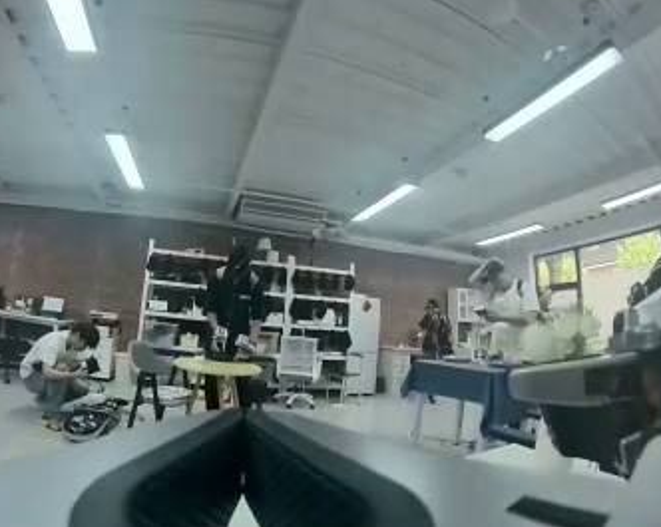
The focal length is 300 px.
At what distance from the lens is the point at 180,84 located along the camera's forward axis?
2029mm

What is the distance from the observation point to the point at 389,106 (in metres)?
2.56

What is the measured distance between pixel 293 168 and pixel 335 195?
101.2 cm

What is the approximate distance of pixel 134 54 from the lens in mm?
1626

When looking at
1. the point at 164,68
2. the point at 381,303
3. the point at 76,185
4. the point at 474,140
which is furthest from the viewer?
the point at 381,303

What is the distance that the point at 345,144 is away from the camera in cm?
312.5

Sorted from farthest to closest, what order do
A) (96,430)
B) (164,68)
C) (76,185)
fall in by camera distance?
(76,185), (164,68), (96,430)

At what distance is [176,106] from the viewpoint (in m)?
2.28

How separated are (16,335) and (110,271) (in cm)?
172.5

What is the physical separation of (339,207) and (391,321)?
206.0 cm

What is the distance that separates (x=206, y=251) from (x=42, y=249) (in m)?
2.62

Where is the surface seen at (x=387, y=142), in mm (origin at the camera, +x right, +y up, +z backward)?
(624, 1247, -3106)

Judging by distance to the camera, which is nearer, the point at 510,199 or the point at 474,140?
the point at 474,140

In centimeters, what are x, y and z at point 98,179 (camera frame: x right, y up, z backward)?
(-308.5, 119.9, -320.0)

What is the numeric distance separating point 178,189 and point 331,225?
2.50 metres

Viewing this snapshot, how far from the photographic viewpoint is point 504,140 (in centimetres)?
296.0

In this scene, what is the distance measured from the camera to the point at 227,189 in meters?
3.75

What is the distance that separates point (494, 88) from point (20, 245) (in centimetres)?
614.1

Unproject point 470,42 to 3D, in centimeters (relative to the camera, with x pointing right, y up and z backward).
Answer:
(106.4, 149.9, -185.4)

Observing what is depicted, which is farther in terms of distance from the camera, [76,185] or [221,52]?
[76,185]

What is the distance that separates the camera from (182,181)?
372.9cm

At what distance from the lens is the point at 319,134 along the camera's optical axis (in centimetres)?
294.2

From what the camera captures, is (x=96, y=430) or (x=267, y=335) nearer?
(x=96, y=430)
